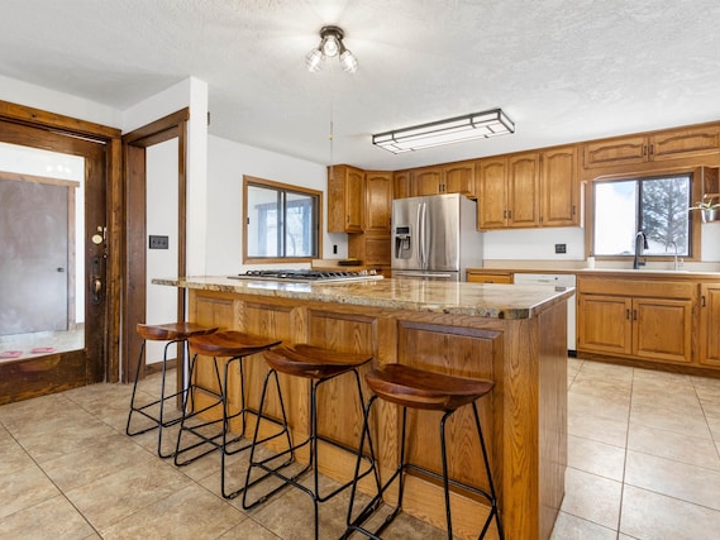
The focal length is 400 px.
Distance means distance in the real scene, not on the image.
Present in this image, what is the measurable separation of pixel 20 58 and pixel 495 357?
128 inches

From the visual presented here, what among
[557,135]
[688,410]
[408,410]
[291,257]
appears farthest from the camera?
[291,257]

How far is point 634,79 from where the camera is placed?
2672mm

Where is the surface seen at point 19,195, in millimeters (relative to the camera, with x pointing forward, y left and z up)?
(2909, 2500, 549)

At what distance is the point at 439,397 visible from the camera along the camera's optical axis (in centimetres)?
114

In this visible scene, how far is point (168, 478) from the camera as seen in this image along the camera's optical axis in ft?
6.19

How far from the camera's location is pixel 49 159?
9.93 feet

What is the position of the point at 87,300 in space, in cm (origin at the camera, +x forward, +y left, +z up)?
(320, 220, -24)

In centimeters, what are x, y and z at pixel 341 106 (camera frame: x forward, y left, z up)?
(320, 15, 132)

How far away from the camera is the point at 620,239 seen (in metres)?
4.23

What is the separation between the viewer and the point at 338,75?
8.75 ft

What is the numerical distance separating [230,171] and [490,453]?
12.0 ft

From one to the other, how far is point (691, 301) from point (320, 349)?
3480 millimetres

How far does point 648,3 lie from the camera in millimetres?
1873

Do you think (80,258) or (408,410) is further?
(80,258)

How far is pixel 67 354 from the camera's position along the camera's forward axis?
10.2ft

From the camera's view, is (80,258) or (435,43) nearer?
(435,43)

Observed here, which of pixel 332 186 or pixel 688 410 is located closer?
pixel 688 410

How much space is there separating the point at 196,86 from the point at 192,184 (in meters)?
0.68

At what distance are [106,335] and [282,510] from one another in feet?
8.02

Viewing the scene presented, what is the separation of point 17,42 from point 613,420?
4.28 metres

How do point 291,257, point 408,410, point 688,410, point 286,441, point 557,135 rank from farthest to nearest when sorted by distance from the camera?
point 291,257
point 557,135
point 688,410
point 286,441
point 408,410

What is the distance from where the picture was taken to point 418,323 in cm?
156
